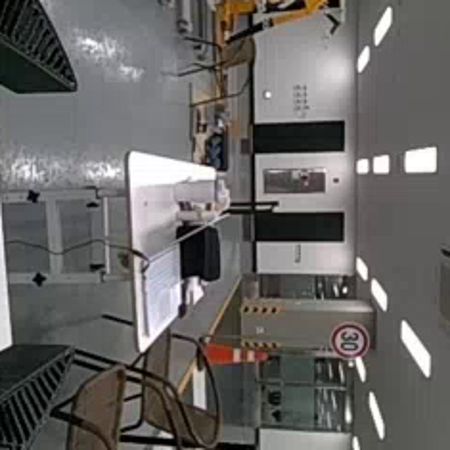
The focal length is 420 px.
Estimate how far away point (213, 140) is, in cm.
548.4
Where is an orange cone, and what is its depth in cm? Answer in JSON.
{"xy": [225, 355], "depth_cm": 488.2}
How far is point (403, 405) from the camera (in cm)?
598.2
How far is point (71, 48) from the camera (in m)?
2.220
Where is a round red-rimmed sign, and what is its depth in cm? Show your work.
Position in the image: (351, 336)
Opposite edges: (350, 322), (350, 359)
Apparent size = 359 - 322 = 37 px
True size ≈ 45.6 cm
Distance = focal length * true size / apparent size = 420 * 45.6 / 37 = 517.6 cm
